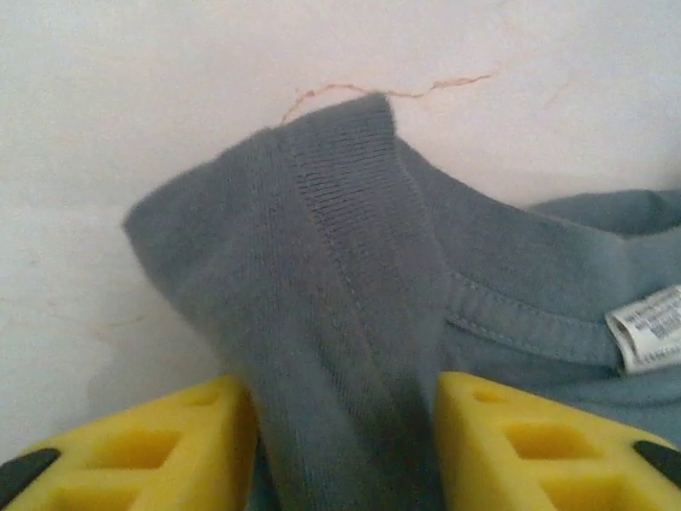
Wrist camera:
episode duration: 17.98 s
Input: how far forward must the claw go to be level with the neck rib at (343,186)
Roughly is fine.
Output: 2cm
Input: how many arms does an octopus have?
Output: An octopus has eight arms.
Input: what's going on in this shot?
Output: Two yellow gripper fingers are on either side of a folded part of a grey-blue garment, with a white label at the right and a pale surface behind it.
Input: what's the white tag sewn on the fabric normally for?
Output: It normally gives information about the garment, such as care instructions or material.
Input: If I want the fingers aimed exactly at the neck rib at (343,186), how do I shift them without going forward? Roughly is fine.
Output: left: 0cm, up: 4cm
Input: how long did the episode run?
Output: 17.98 s
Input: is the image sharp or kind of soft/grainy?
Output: Soft and a bit grainy
